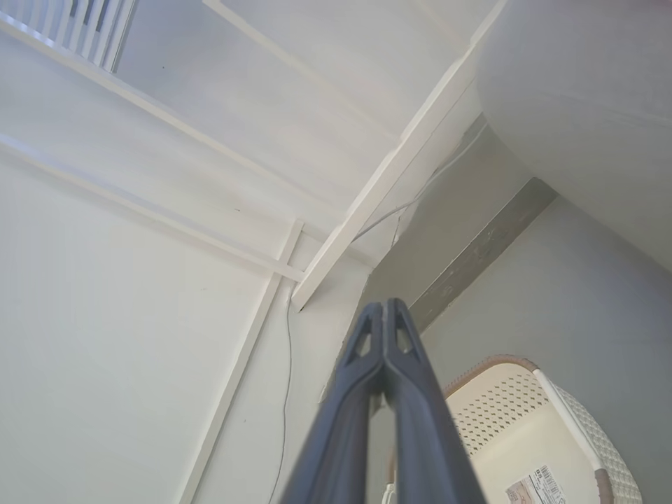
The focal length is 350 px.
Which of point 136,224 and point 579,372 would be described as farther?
point 136,224

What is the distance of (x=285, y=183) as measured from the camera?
87.3cm

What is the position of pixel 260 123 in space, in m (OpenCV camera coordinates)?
(-0.181, -0.312, 0.852)

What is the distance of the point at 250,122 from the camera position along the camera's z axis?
84.9 cm

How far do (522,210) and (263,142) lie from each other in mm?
623

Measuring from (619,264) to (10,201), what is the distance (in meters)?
1.058

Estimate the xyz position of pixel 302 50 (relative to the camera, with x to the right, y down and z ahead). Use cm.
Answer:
(-7.6, -45.1, 77.0)

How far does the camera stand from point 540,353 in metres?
0.488

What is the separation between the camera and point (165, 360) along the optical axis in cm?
75.8

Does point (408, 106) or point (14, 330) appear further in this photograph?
point (408, 106)

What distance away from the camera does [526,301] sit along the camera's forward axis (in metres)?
0.547

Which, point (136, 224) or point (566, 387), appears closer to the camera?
point (566, 387)

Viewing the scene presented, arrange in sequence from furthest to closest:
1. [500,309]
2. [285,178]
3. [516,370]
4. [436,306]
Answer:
[285,178]
[436,306]
[500,309]
[516,370]

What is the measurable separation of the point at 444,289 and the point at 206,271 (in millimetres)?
536

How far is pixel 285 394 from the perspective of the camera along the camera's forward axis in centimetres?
84.6

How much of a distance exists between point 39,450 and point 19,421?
0.207 ft

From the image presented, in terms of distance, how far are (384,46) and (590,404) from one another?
79.2cm

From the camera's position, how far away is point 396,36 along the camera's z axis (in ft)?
2.454

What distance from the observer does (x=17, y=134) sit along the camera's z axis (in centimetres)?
70.8

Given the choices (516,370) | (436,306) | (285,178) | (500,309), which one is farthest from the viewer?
(285,178)

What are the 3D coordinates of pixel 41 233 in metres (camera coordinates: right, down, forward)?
(-0.568, -0.036, 0.711)

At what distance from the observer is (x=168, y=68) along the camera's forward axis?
77.3 cm

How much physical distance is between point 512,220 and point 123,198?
0.789 metres
